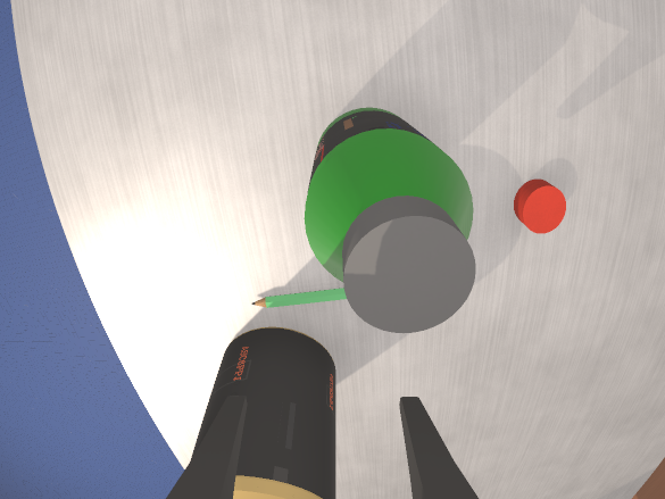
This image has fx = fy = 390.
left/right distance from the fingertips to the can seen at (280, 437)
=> 1.9 centimetres to the left
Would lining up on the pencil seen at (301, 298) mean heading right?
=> no
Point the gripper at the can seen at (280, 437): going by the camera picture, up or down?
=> down
